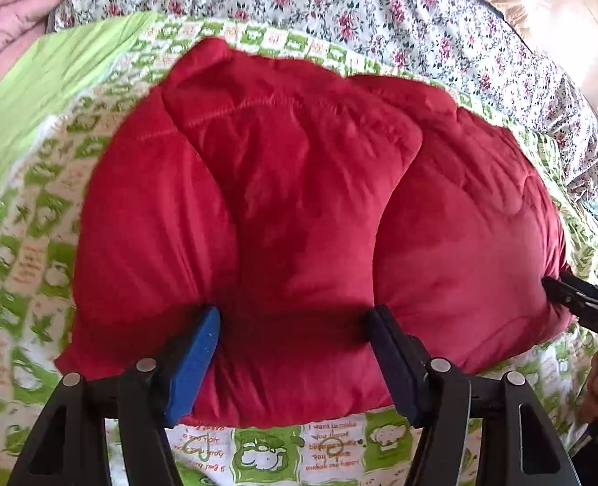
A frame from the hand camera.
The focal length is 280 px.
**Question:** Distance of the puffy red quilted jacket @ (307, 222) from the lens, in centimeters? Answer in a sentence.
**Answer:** Relative to the camera, the puffy red quilted jacket @ (307, 222) sits at a depth of 11.9 cm.

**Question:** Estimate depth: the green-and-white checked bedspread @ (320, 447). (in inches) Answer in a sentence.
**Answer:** The green-and-white checked bedspread @ (320, 447) sits 5.5 in from the camera.

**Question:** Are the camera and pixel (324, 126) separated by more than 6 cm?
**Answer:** Yep.

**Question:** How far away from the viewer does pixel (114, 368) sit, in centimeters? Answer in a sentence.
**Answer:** The camera sees pixel (114, 368) at a depth of 9.3 cm.

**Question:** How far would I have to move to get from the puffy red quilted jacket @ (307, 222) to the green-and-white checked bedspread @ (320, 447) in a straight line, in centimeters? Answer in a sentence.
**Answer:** The puffy red quilted jacket @ (307, 222) and the green-and-white checked bedspread @ (320, 447) are 13.8 cm apart.

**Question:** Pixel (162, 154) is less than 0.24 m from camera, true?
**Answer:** Yep.

